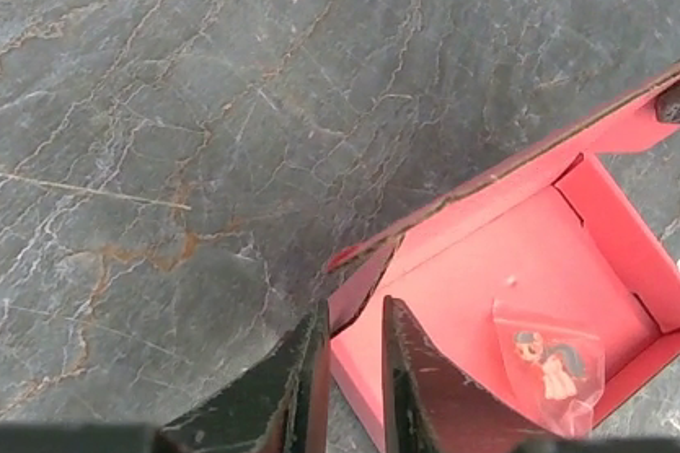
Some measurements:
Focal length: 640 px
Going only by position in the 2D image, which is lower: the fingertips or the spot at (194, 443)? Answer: The spot at (194, 443)
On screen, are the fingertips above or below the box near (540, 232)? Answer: Below
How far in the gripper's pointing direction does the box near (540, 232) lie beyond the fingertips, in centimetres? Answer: 8.2 cm
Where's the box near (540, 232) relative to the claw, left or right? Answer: Right
